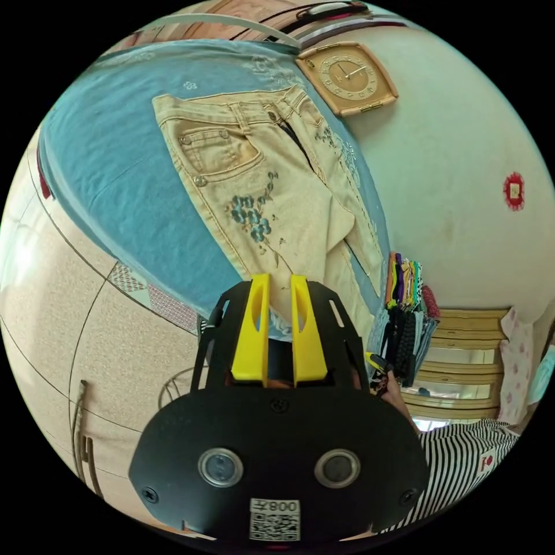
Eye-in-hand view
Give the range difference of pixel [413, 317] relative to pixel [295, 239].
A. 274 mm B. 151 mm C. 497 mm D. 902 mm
C.
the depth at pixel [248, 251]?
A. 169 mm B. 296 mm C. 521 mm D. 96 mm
A.
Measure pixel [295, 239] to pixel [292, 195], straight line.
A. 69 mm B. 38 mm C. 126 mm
A.
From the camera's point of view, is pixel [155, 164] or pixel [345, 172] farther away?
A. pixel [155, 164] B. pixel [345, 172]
B.
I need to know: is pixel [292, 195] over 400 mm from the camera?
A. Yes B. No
B.
